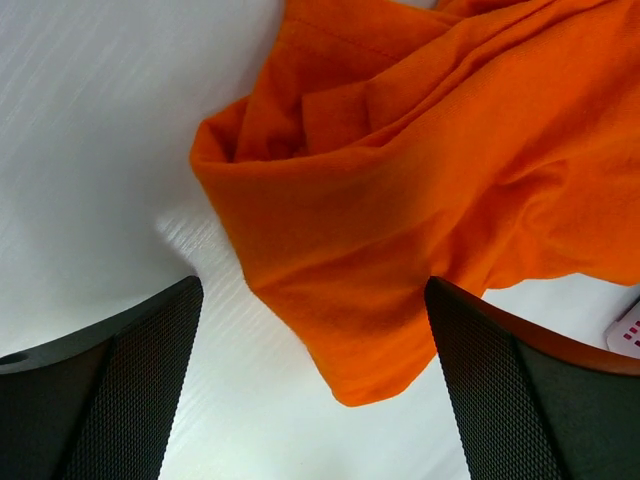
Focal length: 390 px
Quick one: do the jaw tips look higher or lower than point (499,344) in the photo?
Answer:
higher
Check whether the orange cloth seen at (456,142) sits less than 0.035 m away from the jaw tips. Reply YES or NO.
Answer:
NO
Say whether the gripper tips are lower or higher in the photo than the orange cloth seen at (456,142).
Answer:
lower
